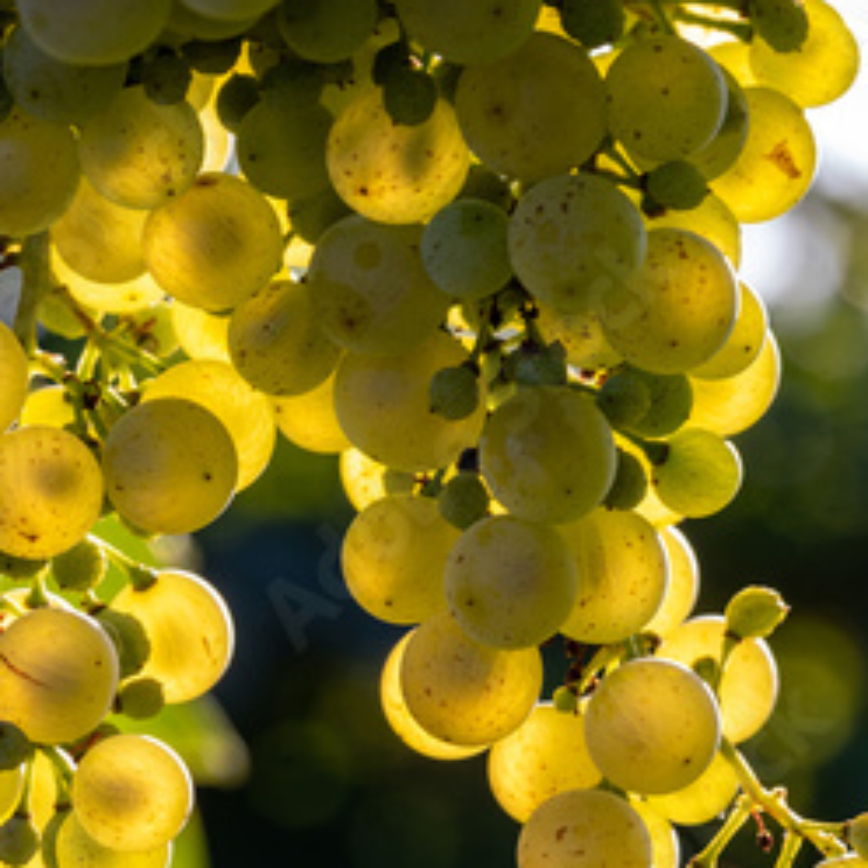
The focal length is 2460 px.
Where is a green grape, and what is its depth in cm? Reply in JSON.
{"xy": [533, 110], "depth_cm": 22.5}
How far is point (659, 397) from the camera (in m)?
0.242
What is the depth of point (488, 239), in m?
0.229
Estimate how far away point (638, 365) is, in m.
0.240
